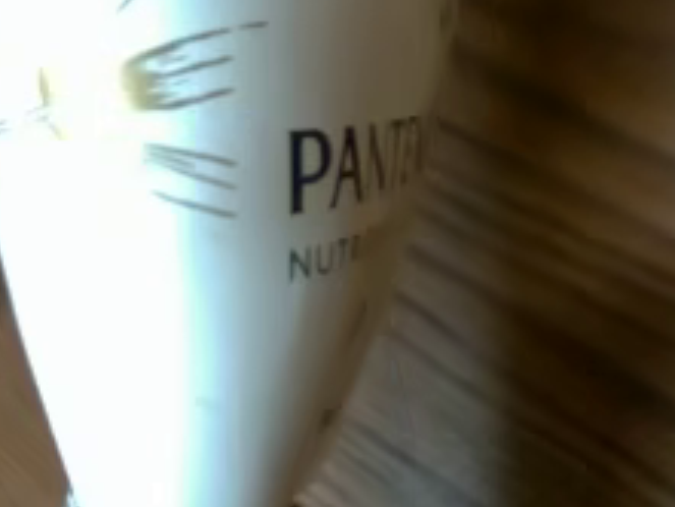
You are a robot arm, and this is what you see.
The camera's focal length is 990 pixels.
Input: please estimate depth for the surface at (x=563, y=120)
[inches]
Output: approximately 5.7 inches
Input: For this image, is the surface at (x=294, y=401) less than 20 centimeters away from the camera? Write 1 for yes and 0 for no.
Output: 1
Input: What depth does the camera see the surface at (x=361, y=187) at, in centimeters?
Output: approximately 7.3 centimeters
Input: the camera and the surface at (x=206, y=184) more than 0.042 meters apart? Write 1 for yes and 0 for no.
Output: 1
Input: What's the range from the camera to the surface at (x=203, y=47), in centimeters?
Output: approximately 6.6 centimeters
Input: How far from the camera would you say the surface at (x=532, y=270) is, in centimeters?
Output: approximately 15.4 centimeters
